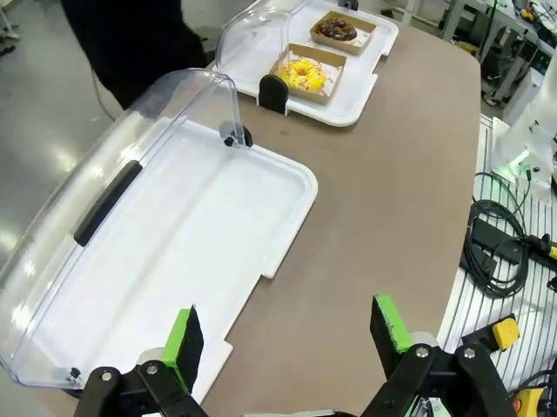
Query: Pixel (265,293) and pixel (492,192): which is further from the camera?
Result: Pixel (492,192)
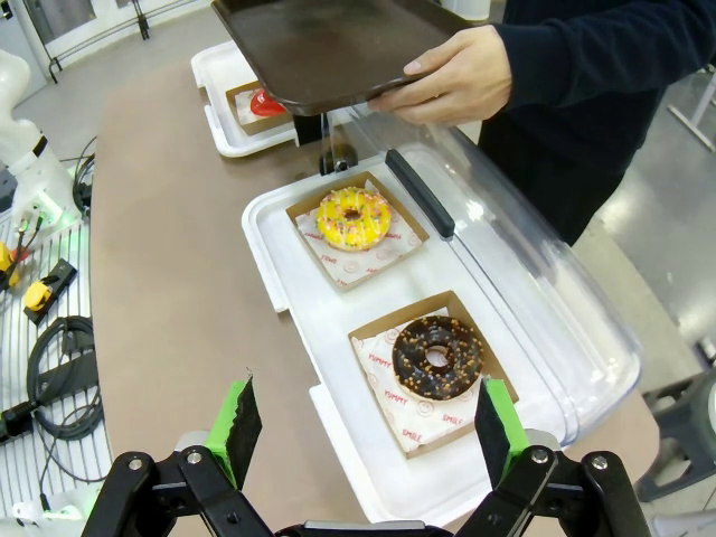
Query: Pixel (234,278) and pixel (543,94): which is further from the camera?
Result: Pixel (234,278)
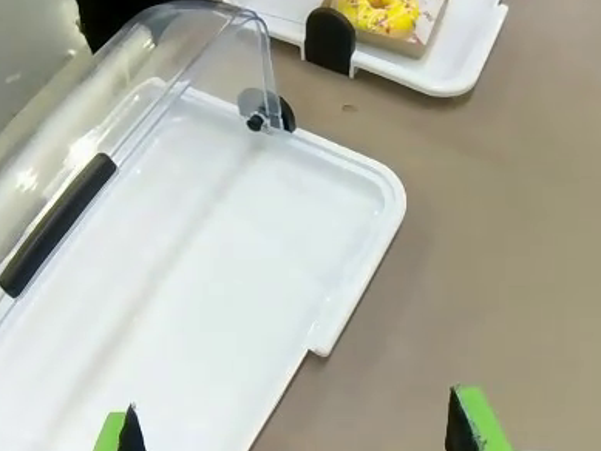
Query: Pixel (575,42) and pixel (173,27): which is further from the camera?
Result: Pixel (575,42)
